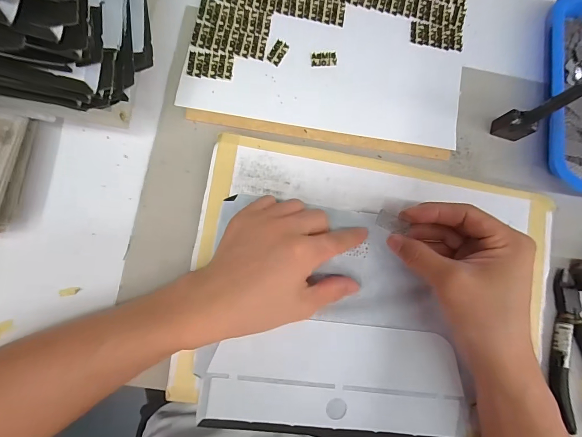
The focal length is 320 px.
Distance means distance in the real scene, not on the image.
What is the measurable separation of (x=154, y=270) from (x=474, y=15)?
428 millimetres

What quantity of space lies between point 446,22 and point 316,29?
146mm

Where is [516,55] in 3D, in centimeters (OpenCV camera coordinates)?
(23.7, -17.2, 33.7)

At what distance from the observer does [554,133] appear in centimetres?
32.0

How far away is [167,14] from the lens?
1.053 feet

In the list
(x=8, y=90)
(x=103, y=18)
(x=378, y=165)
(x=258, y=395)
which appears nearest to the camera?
(x=8, y=90)

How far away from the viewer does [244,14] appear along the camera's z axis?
33.2cm

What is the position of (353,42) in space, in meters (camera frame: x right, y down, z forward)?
(0.066, -0.186, 0.340)

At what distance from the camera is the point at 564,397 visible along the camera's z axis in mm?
301

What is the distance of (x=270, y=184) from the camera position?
12.01 inches

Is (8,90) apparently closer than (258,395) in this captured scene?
Yes

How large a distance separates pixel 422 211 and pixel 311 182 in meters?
0.104

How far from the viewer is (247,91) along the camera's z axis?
32.3 centimetres

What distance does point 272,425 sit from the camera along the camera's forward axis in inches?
10.94

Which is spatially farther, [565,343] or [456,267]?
[565,343]

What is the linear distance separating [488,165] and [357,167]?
14.5cm

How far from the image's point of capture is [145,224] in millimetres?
298

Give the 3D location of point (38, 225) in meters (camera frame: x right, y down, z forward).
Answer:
(-0.229, 0.006, 0.291)

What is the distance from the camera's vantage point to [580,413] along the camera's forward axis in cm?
31.4

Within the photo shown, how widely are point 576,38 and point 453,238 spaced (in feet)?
0.905

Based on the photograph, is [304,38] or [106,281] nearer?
[106,281]

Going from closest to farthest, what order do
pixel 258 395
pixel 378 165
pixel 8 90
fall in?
pixel 8 90
pixel 258 395
pixel 378 165

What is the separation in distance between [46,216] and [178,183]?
4.76 inches
